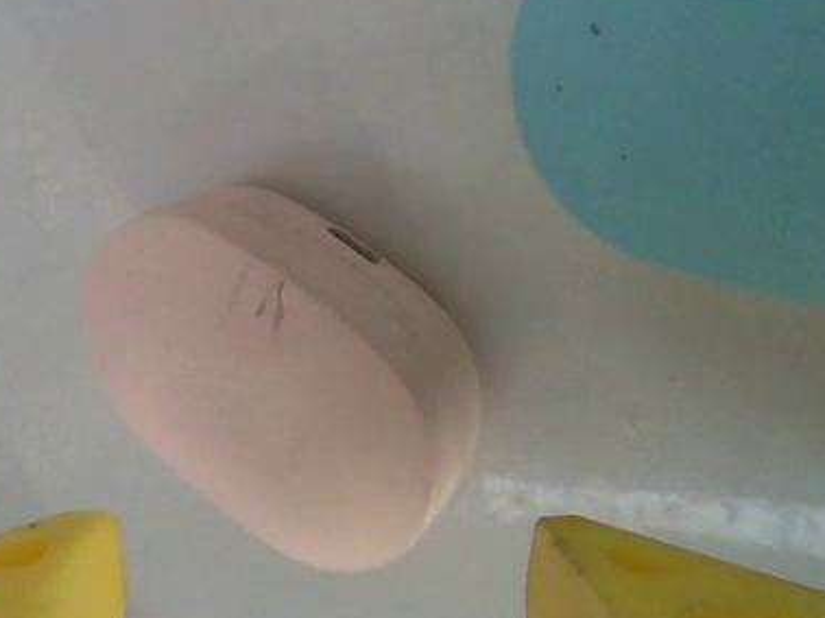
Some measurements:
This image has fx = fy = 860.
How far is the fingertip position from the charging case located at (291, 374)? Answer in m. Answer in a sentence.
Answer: Distance from the claw tips to the charging case located at (291, 374) is estimated at 0.024 m.
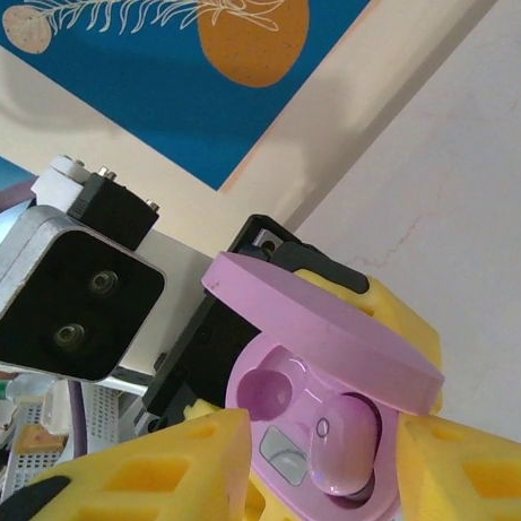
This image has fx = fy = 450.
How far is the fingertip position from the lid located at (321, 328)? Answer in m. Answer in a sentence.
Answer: Distance from the claw tips to the lid located at (321, 328) is estimated at 0.031 m.
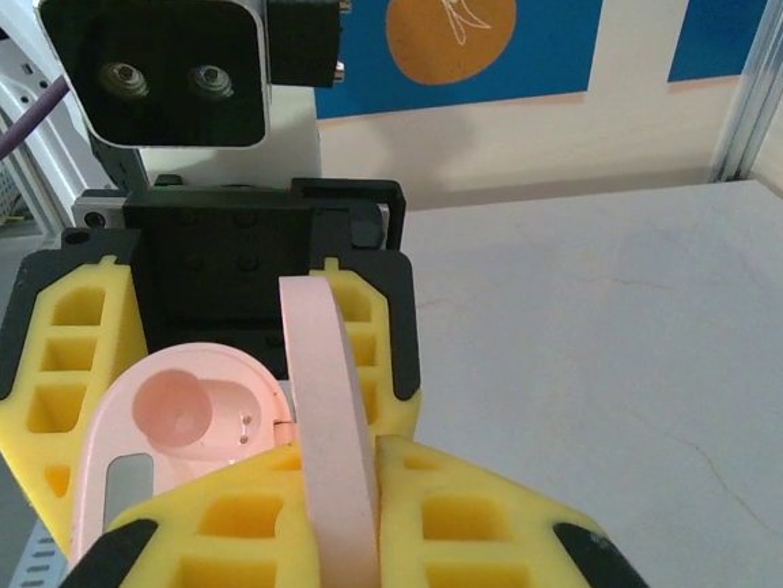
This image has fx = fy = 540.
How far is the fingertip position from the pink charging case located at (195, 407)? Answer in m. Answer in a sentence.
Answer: Distance from the claw tips to the pink charging case located at (195, 407) is estimated at 0.034 m.
